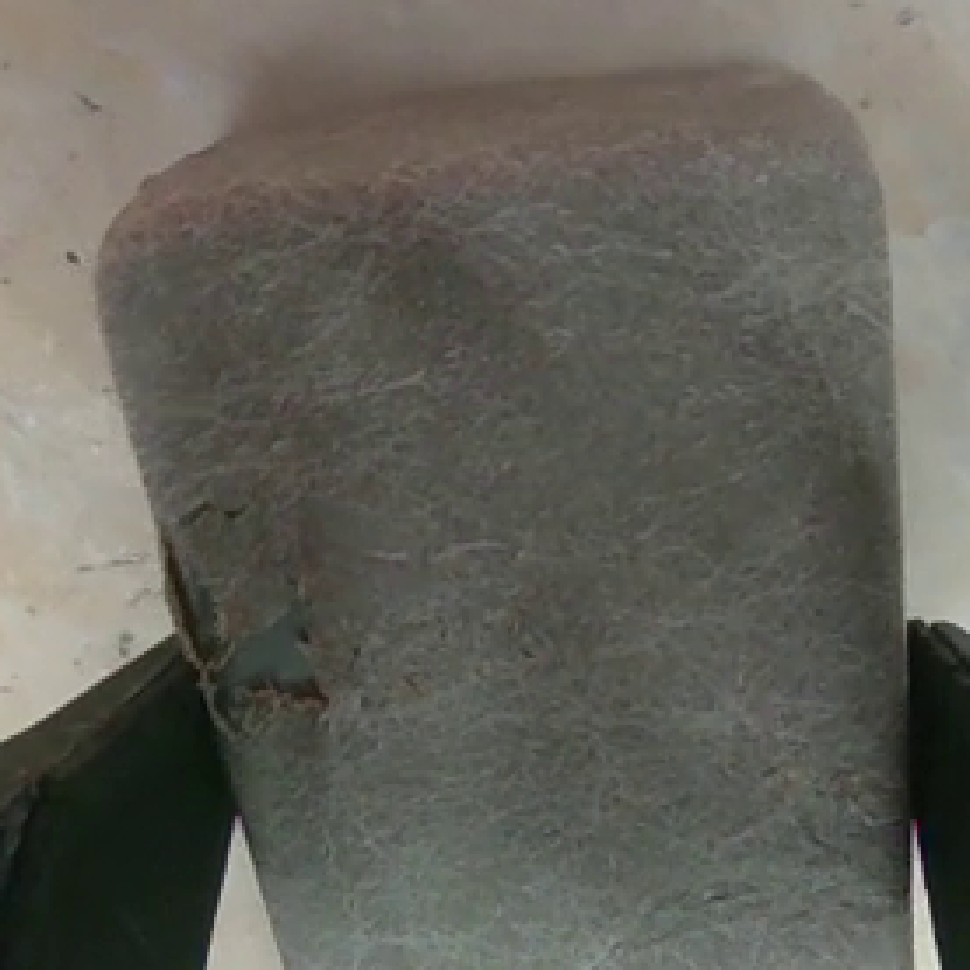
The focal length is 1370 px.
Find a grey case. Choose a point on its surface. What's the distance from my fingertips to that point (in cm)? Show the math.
Where the fingertips would meet: pixel (576, 661), depth ≈ 14.9 cm
Grey case: pixel (516, 414), depth ≈ 11.3 cm
Forward = object depth - fingertip depth = 11.3 - 14.9 = -3.6 cm
Right of the fingertips ≈ -0.5 cm
Down from the fingertips ≈ -2.5 cm
Total distance = √(forward² + right² + down²) = √((-3.6)² + (-0.5)² + (-2.5)²) = 4.4 cm
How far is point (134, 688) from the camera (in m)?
0.12
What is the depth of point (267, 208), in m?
0.11
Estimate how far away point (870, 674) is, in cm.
12.3
